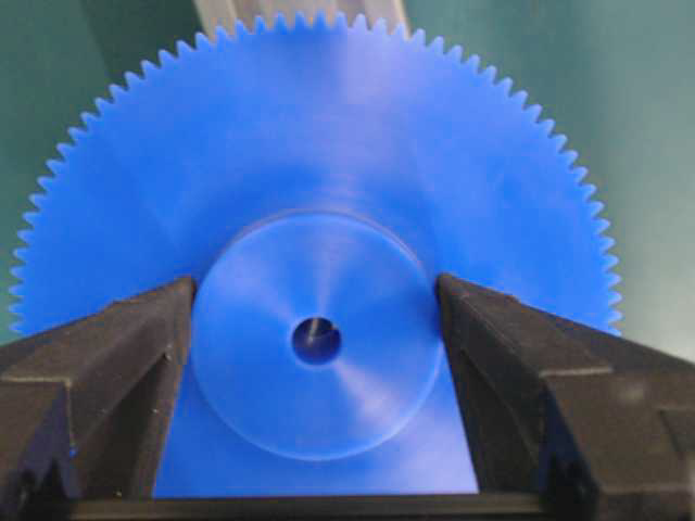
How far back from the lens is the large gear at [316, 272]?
6.4 inches
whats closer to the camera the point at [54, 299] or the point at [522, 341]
the point at [522, 341]
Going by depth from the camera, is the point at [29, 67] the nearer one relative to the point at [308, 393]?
no
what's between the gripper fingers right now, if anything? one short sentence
The round raised hub of a blue toothed gear is between the fingers.
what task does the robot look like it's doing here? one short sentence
It seems to be handling a gear by its hub, either picking it up or placing it.
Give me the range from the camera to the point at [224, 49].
6.5 inches
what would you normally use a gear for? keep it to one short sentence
A gear transmits rotation and torque by meshing its teeth with another gear.
